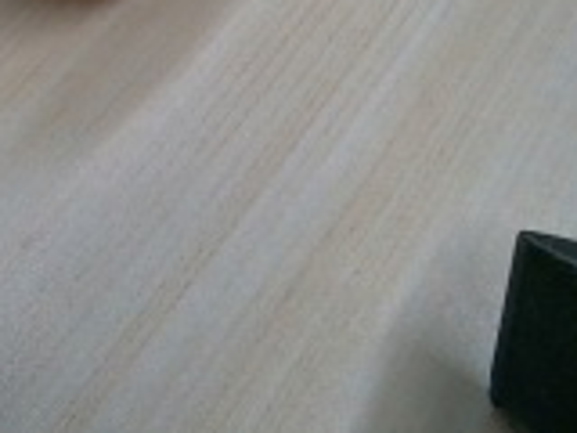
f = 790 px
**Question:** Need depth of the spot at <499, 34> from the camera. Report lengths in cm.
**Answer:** 14.3 cm

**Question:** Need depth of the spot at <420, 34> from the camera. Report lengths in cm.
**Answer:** 14.0 cm

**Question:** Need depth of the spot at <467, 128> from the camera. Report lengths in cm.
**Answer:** 13.2 cm

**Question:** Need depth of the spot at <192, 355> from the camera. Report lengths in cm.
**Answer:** 10.5 cm

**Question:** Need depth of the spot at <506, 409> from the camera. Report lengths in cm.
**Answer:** 10.8 cm

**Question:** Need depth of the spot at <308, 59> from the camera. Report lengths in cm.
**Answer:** 13.3 cm

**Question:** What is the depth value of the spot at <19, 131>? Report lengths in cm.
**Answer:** 11.6 cm

